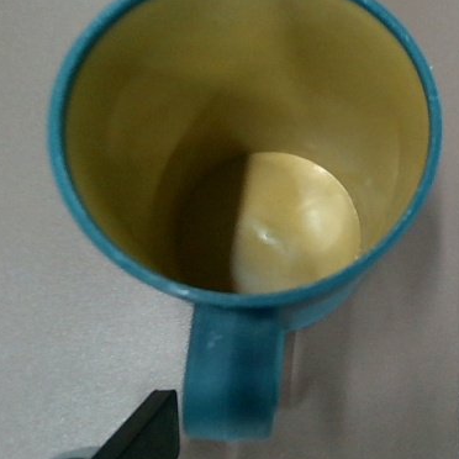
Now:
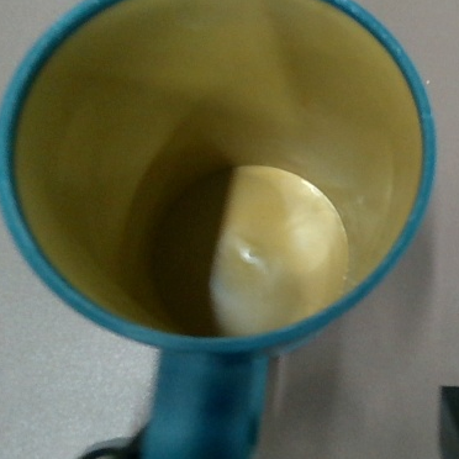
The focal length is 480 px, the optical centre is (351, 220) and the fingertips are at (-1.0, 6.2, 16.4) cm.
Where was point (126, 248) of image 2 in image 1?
[154, 230]
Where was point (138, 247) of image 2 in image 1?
[164, 229]
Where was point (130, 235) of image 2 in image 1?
[157, 217]
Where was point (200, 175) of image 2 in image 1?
[219, 162]
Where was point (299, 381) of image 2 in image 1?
[313, 362]
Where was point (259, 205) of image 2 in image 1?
[274, 189]
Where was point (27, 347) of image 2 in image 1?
[65, 326]
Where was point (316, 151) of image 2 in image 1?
[328, 137]
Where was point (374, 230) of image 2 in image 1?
[382, 210]
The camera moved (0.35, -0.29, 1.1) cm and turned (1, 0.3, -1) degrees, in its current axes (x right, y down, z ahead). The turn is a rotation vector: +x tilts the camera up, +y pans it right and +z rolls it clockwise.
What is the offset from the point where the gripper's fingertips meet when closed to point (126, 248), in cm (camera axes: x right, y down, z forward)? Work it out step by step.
Match in image 1: (154, 230)
Lens distortion: small
With the camera's turn undone = (154, 230) rotated by (-1, -0.3, 1) degrees = (151, 235)
Parallax in x = 151 - 126 = 25 px
Pixels from centre = 151 - 351 = -200 px
Depth = (focal length * move right - pixels from centre * move ahead) / parallax = (480 * 0.35 - (-200) * 1.1) / 25 = (168 - (-220)) / 25 = 388 / 25 = 15.5 cm
Right of the camera = (x - centre x) * depth / focal length = (126 - 351) * 15.5 / 480 = -7.3 cm
Down from the camera = (y - centre y) * depth / focal length = (248 - 220) * 15.5 / 480 = 0.9 cm
Offset = (right, down, depth) - fingertips = (-7.3, 0.9, 15.5) - (-1.0, 6.2, 16.4) = (-6.3, -5.3, -0.9) cm
Between the fingers? no
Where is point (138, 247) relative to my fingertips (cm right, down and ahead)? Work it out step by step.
Match in image 1: (164, 229)
Lens distortion: small
With the camera's turn undone = (164, 229) rotated by (-1, -0.3, 1) degrees = (161, 234)
Parallax in x = 161 - 138 = 23 px
Pixels from centre = 161 - 351 = -190 px
Depth = (focal length * move right - pixels from centre * move ahead) / parallax = (480 * 0.35 - (-190) * 1.1) / 23 = (168 - (-209)) / 23 = 377 / 23 = 16.4 cm
Right of the camera = (x - centre x) * depth / focal length = (138 - 351) * 16.4 / 480 = -7.3 cm
Down from the camera = (y - centre y) * depth / focal length = (247 - 220) * 16.4 / 480 = 0.9 cm
Offset = (right, down, depth) - fingertips = (-7.3, 0.9, 16.4) - (-1.0, 6.2, 16.4) = (-6.3, -5.3, 0.0) cm
Between the fingers? no
